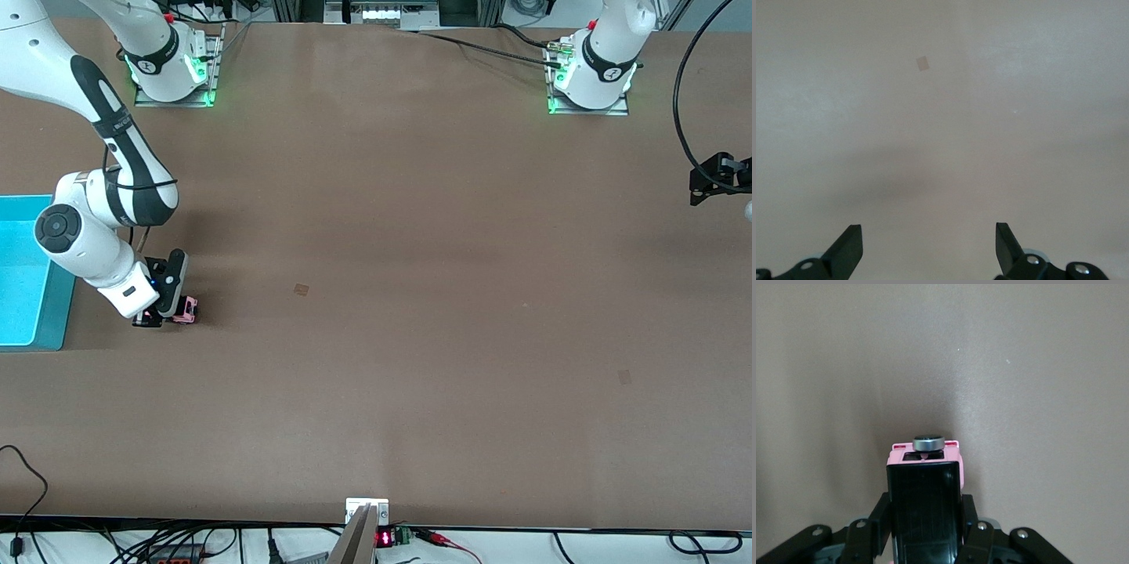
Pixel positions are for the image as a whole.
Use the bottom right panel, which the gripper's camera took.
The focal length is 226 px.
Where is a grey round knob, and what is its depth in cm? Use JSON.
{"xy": [929, 442], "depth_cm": 14.2}
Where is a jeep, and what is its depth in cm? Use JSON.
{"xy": [924, 485], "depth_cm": 13.3}
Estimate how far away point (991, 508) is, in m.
0.189
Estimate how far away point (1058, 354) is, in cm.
18.4
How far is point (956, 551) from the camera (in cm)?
13.5
